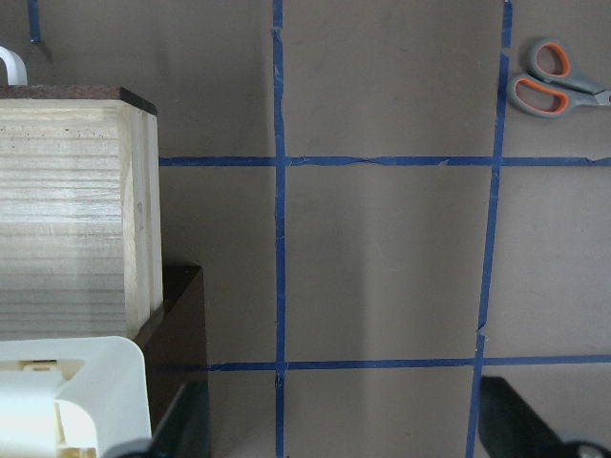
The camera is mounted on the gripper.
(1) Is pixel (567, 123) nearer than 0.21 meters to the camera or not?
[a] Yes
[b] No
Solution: [b]
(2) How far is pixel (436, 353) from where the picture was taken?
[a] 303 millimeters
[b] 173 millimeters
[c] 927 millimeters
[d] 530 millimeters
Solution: [d]
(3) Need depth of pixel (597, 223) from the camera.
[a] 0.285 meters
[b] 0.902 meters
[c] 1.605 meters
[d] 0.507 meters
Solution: [d]
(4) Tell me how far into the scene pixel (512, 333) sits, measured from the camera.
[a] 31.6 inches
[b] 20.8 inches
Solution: [b]
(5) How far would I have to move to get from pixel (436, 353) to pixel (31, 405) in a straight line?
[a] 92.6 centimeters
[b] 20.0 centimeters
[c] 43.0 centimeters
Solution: [c]
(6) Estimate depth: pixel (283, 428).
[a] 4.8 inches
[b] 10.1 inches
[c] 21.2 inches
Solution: [c]
